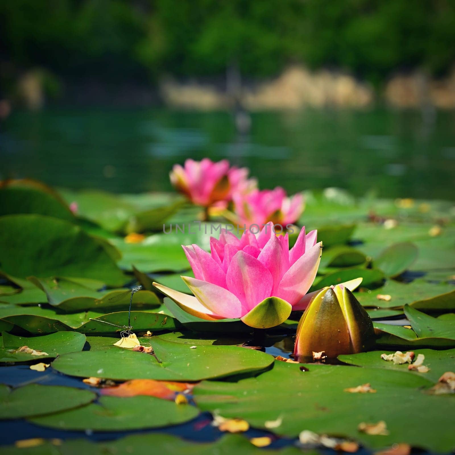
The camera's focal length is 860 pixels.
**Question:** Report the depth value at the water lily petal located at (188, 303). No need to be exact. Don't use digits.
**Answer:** fifty-five centimetres

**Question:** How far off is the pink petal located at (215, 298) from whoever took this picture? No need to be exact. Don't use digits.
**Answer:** fifty-three centimetres

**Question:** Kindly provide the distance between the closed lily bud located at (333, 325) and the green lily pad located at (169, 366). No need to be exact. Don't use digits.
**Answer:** ten centimetres

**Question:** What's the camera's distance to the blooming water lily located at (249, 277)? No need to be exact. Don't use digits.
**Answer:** fifty-three centimetres

